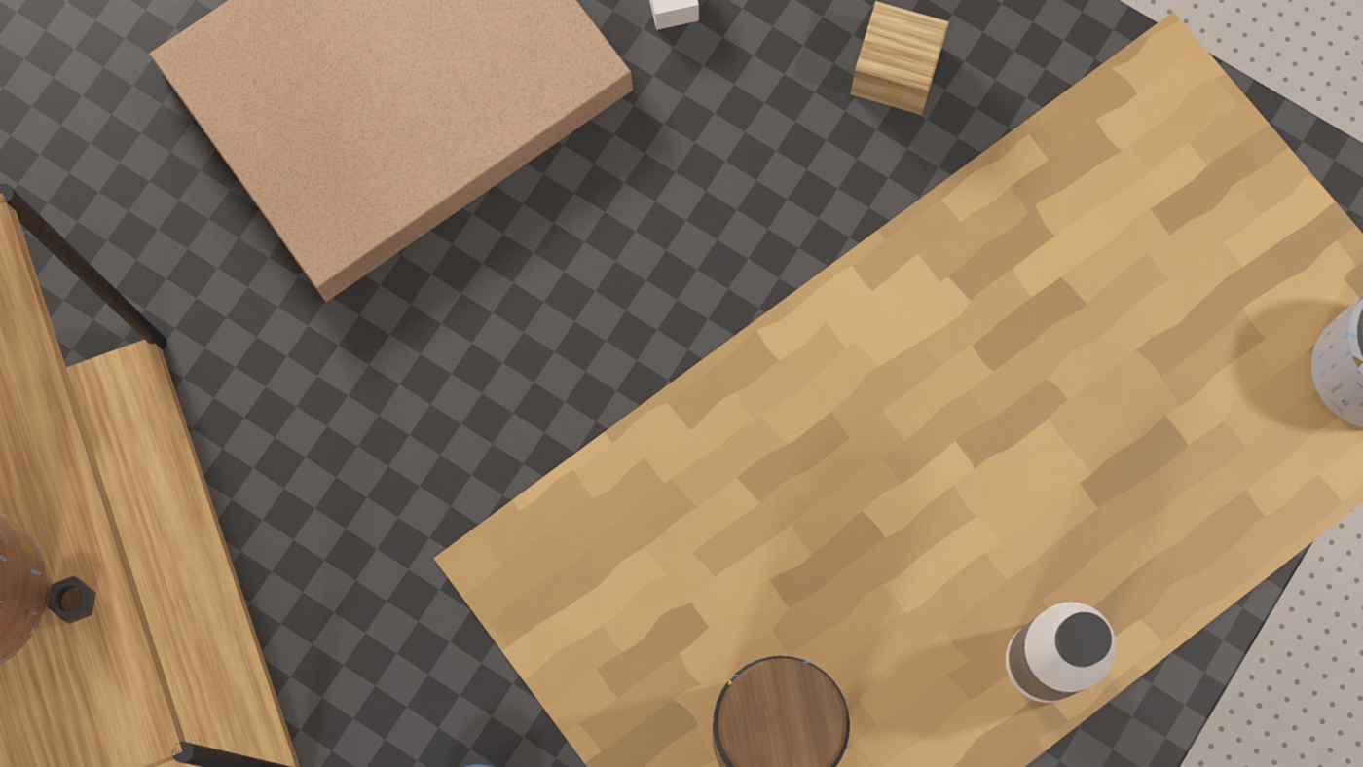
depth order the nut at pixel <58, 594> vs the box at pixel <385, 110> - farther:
The box.
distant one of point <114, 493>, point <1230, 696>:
Point <1230, 696>.
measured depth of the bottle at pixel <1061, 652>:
1.26 metres.
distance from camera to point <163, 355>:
1.44 metres.
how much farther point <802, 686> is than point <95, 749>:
0.18 metres.
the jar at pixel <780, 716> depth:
1.25 metres.
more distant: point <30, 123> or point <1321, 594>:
Point <1321, 594>.
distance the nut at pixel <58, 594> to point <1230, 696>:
1.34 metres.
